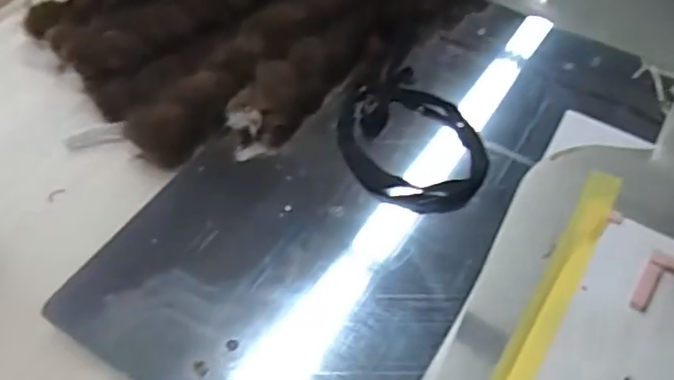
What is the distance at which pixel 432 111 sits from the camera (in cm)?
51.0

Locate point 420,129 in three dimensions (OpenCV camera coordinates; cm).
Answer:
(7.0, -5.0, 51.2)

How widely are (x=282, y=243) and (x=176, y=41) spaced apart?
20.5 cm

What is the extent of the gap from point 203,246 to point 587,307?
26.6 centimetres

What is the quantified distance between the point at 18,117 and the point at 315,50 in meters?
0.263

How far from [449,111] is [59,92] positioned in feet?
1.126

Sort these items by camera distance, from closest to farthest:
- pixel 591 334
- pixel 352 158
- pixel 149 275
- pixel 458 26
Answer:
pixel 591 334 → pixel 149 275 → pixel 352 158 → pixel 458 26

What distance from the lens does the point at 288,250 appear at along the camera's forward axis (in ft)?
1.433

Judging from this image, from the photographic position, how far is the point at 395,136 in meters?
0.516

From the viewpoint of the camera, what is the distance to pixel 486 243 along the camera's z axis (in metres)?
0.437

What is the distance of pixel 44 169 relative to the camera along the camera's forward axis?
0.514m

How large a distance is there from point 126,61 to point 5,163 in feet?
0.418

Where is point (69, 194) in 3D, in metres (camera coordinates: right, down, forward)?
(-0.211, 0.003, 0.502)

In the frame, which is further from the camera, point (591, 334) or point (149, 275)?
point (149, 275)

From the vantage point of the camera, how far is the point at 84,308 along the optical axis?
0.422 m

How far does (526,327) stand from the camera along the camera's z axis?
1.295 feet

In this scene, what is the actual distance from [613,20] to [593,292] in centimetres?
36.2

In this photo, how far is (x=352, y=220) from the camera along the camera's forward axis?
448mm

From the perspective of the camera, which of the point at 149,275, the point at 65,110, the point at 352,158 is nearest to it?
the point at 149,275

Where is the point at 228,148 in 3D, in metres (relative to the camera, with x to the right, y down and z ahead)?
(-0.089, -0.034, 0.517)

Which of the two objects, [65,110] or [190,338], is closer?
[190,338]

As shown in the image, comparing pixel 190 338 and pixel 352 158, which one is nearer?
pixel 190 338

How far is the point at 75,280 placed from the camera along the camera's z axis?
1.412 feet
